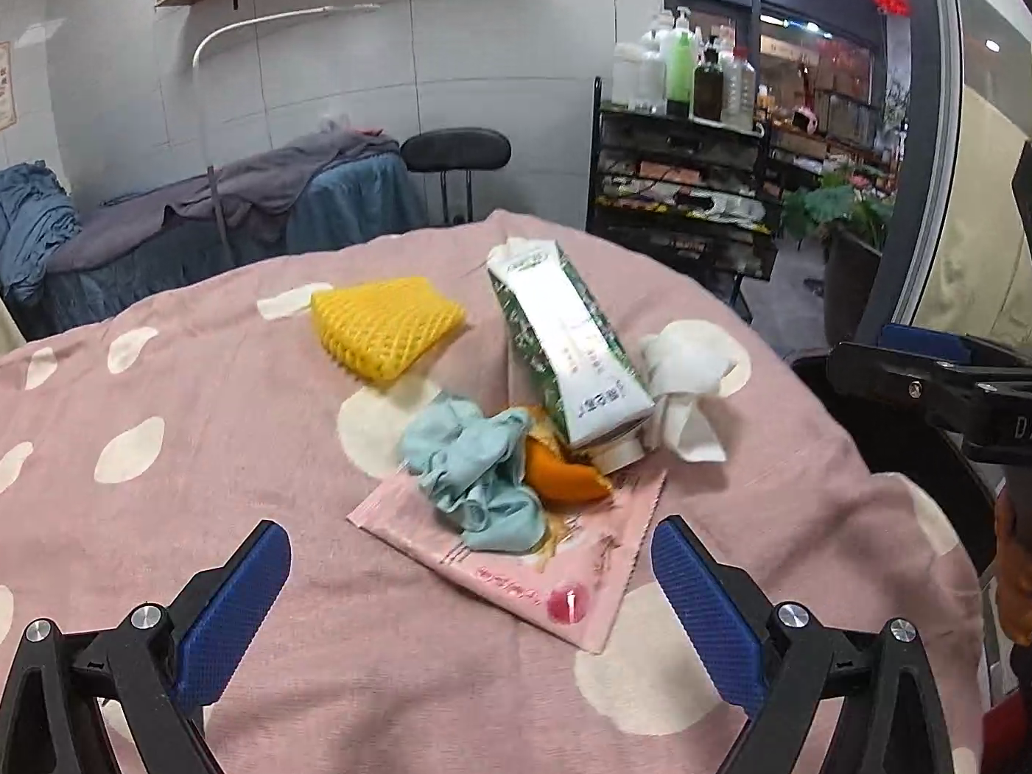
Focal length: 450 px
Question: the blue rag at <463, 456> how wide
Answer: Just about 50mm.

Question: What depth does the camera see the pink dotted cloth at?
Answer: Close to 123mm.

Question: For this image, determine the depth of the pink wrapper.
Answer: Depth: 174mm.

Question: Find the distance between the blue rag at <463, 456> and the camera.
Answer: It's 207mm away.

